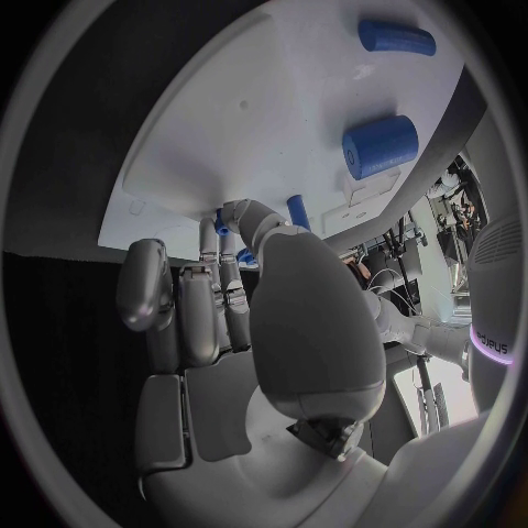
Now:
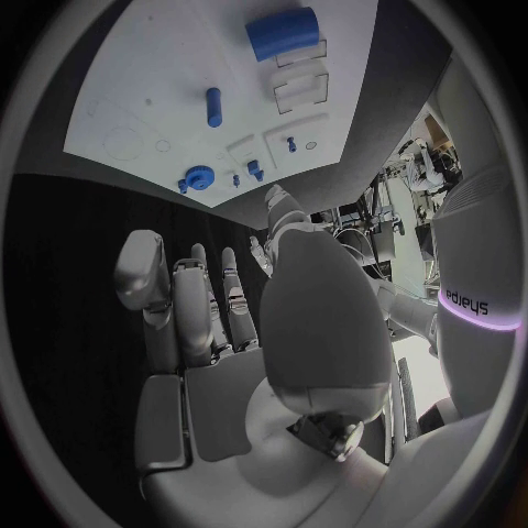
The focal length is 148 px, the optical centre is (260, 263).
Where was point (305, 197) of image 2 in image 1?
[340, 243]
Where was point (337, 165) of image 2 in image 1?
[376, 218]
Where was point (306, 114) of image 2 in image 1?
[364, 194]
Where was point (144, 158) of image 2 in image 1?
[196, 247]
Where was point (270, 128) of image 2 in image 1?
[329, 209]
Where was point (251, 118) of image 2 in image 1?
[316, 206]
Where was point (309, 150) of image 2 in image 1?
[358, 218]
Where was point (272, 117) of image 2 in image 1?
[335, 201]
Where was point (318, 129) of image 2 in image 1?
[371, 202]
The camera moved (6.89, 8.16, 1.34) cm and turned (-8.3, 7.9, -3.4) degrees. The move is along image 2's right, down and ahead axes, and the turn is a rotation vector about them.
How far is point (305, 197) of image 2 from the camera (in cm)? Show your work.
Same point in image 1: (340, 243)
Lens distortion: too large to triangulate
Depth by eye: about 53.6 cm
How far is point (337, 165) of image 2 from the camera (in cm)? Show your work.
Same point in image 1: (376, 218)
Lens distortion: too large to triangulate
Depth by eye: about 34.3 cm
